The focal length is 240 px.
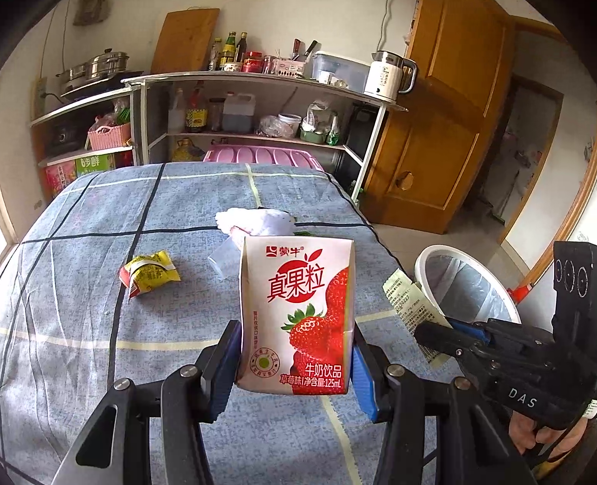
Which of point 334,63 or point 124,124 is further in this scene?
point 334,63

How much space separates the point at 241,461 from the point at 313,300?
0.400 feet

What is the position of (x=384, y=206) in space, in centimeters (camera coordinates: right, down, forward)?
(51.6, -22.3, 134.7)

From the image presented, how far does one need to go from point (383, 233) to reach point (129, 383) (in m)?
1.421

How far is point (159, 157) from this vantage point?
40.16 inches

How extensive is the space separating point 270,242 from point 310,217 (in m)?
0.241

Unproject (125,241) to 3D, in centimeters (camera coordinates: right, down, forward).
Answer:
(-21.1, -0.6, 23.3)

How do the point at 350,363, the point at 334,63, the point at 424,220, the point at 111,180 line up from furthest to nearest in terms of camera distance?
the point at 424,220 → the point at 334,63 → the point at 111,180 → the point at 350,363

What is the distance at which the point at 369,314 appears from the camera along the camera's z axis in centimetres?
22.4

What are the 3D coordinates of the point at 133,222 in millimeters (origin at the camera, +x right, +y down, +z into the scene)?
(-221, -31, 261)

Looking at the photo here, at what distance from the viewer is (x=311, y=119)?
42.92 inches

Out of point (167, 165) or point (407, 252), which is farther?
point (407, 252)

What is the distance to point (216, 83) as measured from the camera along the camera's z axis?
965 mm

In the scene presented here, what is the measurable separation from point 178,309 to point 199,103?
3.797 feet

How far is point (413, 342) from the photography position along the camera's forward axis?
204 mm

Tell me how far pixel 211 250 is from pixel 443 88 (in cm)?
135.6

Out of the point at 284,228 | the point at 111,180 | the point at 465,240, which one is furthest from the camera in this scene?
the point at 465,240

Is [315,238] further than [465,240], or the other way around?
[465,240]

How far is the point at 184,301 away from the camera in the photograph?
0.193 metres

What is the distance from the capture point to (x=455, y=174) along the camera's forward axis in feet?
4.052

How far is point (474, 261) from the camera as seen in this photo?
36.4cm

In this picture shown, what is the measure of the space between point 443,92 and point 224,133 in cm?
119.1

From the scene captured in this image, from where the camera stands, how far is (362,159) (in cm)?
107.6
